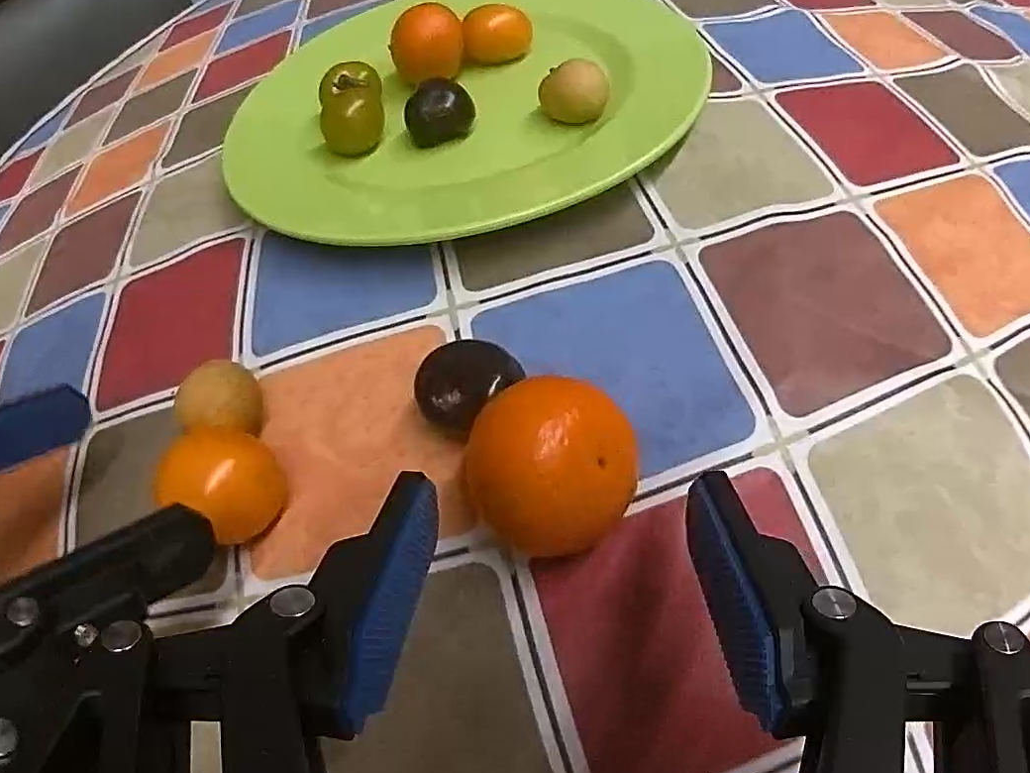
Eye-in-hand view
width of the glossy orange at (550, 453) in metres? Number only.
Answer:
0.038
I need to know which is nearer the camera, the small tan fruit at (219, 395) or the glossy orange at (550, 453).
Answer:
glossy orange
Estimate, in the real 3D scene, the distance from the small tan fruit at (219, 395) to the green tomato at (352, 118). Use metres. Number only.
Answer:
0.129
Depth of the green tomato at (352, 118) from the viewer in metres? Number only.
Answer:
0.229
